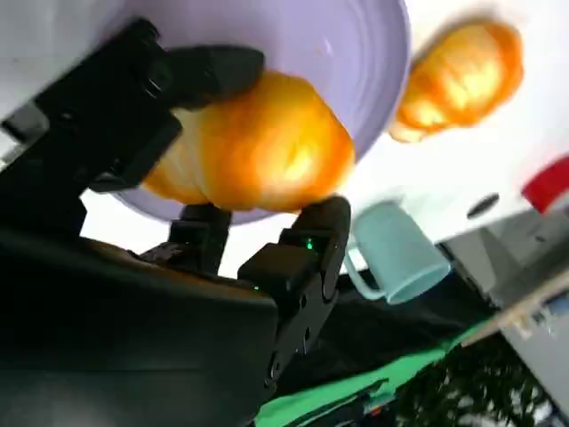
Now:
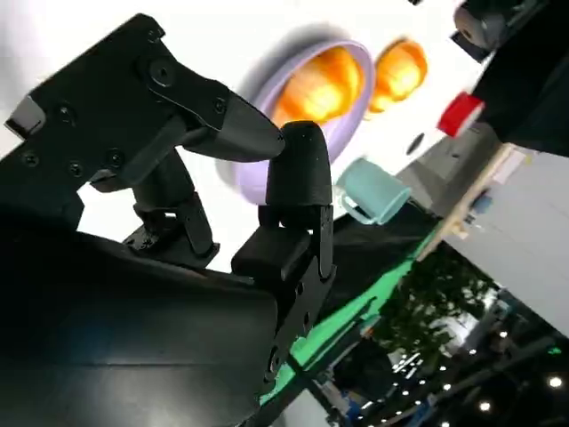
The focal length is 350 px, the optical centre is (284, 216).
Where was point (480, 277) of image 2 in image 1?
[536, 387]
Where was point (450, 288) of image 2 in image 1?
[495, 386]
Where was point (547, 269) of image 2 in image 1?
out of view
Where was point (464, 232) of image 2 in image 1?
[528, 331]
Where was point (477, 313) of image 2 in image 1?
[522, 426]
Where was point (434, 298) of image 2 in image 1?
[472, 391]
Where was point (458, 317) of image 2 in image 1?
[497, 422]
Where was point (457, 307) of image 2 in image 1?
[498, 411]
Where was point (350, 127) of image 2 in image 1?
[363, 142]
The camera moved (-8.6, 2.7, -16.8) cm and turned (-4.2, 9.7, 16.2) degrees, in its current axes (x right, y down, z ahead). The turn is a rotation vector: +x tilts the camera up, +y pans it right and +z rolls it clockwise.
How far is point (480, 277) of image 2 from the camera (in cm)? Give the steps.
Same point in image 1: (536, 387)
Lens distortion: small
Corrected for the turn = (536, 387) rotated by (4.2, -9.7, -16.2) degrees = (479, 282)
Disparity in y = 282 - 277 = 5 px, too small to triangulate
Depth by eye ≈ 397.9 cm
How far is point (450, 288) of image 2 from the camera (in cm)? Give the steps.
Same point in image 1: (495, 386)
Lens distortion: small
Corrected for the turn = (495, 386) rotated by (4.2, -9.7, -16.2) degrees = (448, 293)
Disparity in y = 293 - 288 = 5 px, too small to triangulate
Depth by eye ≈ 400.4 cm
